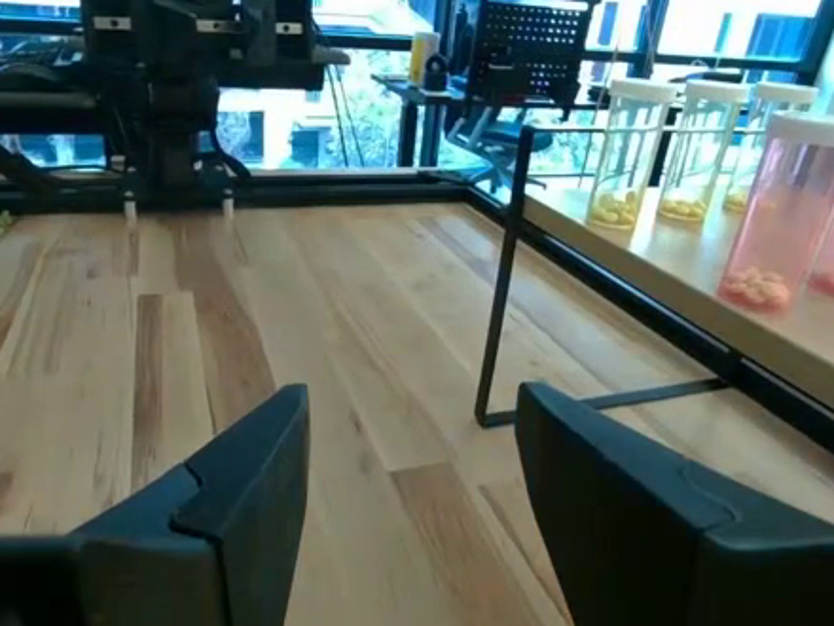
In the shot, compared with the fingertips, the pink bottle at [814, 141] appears higher.
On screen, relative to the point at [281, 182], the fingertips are lower.
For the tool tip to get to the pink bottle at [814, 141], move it 0.123 m right, 0.037 m up and 0.091 m forward.
